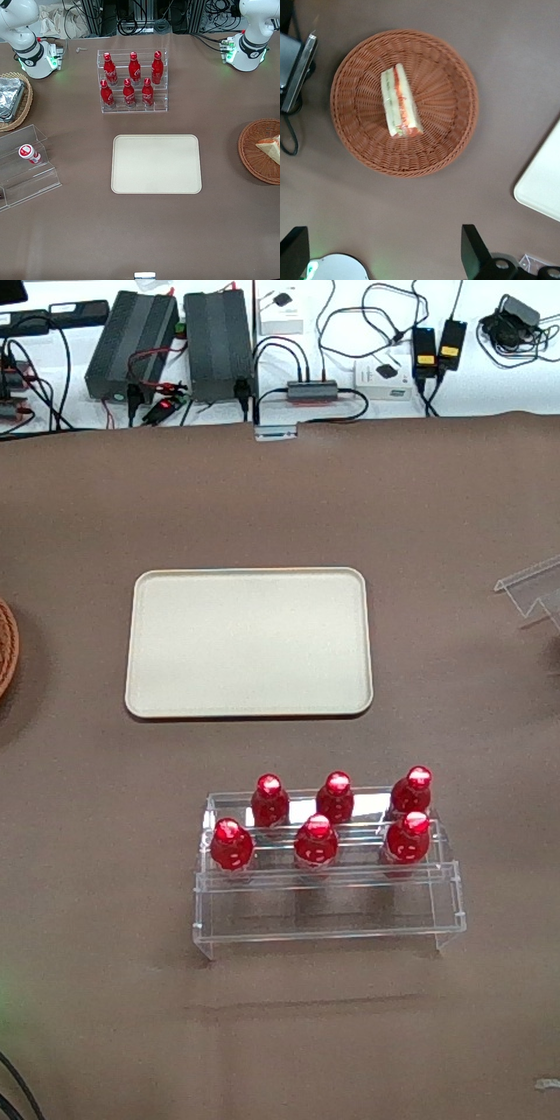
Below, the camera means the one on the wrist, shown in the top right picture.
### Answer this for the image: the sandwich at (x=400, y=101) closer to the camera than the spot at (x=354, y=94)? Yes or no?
Yes

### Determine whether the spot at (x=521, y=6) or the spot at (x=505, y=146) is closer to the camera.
That's the spot at (x=521, y=6).

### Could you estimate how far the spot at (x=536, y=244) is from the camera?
Around 25.7 inches.

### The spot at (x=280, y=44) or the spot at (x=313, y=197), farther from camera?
The spot at (x=313, y=197), it's more distant.

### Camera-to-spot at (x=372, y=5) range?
20.3 inches.

